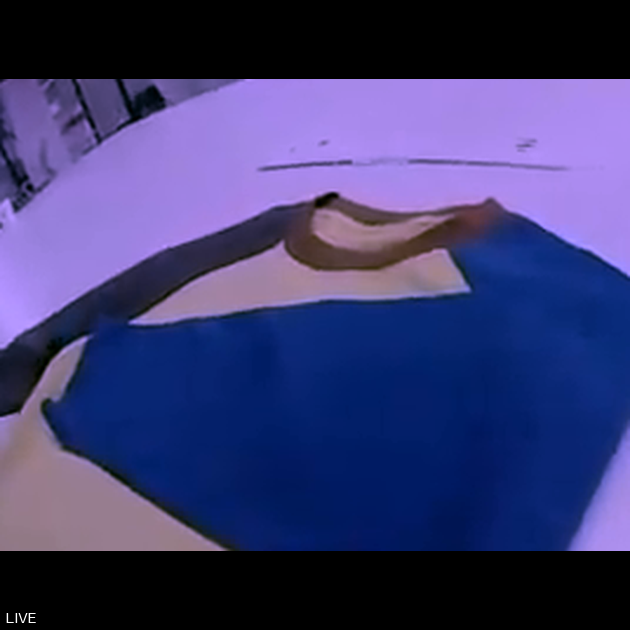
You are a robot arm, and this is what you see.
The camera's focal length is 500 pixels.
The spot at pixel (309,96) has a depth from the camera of 709 mm.
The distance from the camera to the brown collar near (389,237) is 269 mm.
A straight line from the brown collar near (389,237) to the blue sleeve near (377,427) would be 132 mm long.
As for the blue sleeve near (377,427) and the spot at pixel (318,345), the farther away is the spot at pixel (318,345).
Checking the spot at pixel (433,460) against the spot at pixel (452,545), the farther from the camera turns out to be the spot at pixel (433,460).
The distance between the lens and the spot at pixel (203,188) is 511 mm.
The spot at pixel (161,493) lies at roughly 193 mm from the camera.
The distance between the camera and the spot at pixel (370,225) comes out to 287 mm.
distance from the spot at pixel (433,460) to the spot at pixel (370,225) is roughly 172 mm
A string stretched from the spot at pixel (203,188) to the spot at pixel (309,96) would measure 293 mm.
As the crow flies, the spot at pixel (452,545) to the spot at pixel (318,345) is 112 mm.
